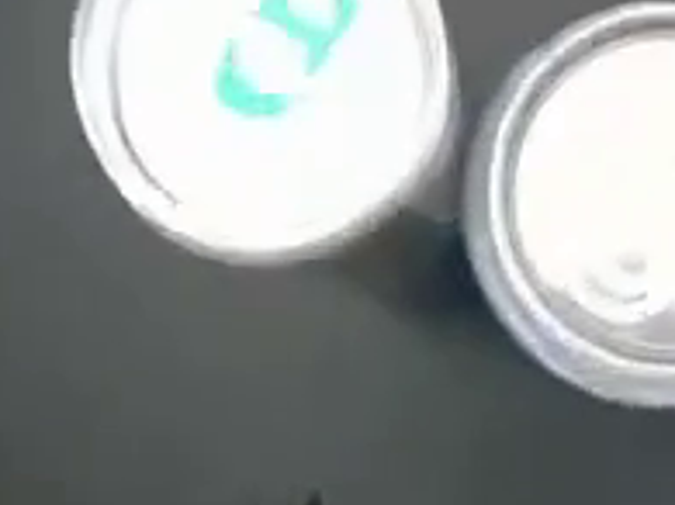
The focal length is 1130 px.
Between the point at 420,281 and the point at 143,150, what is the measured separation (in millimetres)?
137

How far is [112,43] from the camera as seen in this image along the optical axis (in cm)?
17.4

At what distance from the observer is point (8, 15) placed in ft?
1.098

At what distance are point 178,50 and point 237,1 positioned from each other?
11 millimetres

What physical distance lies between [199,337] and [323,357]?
0.112 feet

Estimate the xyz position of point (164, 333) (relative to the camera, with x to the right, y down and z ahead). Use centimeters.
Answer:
(-4.4, 2.2, 31.4)

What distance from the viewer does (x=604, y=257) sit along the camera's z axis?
16.2 cm

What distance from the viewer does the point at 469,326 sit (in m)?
0.295

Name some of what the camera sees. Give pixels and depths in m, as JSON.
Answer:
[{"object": "plain silver can", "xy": [666, 202], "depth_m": 0.163}, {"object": "blue-tabbed can", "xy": [261, 70], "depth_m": 0.169}]

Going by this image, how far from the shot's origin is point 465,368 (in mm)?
293

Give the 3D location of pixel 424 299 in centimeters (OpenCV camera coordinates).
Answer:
(2.4, 1.3, 29.8)

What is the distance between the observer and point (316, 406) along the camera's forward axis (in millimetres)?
302

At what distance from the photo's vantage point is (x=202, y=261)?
12.35 inches

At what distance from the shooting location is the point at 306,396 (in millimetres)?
303

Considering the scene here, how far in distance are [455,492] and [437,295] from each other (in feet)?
0.171
